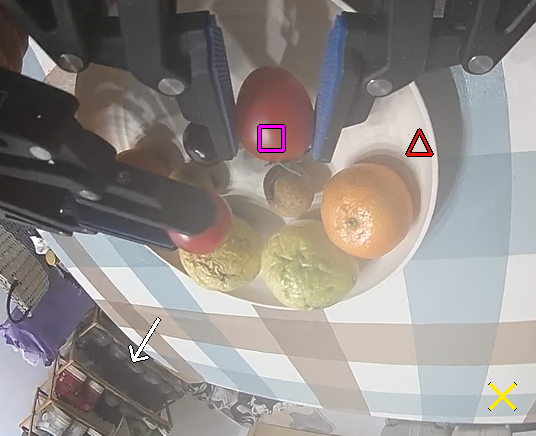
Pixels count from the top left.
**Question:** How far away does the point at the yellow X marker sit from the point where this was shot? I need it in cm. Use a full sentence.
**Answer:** The point at the yellow X marker lies at roughly 23.9cm from the camera.

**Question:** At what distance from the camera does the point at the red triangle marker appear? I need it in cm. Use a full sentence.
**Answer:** Seen from the camera, the point at the red triangle marker lies at a depth of 12.0cm.

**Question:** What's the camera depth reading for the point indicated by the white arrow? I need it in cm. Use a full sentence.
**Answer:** The point indicated by the white arrow appears at a camera distance of 157.8cm.

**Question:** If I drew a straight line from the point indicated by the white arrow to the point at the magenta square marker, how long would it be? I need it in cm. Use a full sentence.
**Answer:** The straight-line distance between the point indicated by the white arrow and the point at the magenta square marker is 180.7cm.

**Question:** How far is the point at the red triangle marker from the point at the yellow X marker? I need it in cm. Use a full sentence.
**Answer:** Measured in 3D, the distance from the point at the red triangle marker to the point at the yellow X marker is 29.1cm.

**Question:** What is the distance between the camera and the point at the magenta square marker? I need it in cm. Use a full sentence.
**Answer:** The estimated depth of the point at the magenta square marker from the camera is 10.9cm.

